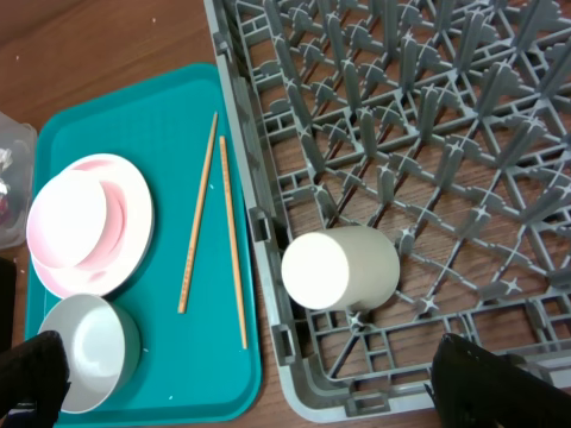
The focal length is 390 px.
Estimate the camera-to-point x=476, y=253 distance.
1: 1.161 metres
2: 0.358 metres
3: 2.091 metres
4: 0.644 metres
2
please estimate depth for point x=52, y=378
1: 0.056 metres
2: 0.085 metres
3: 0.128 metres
2
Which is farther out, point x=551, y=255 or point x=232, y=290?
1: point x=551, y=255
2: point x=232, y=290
2
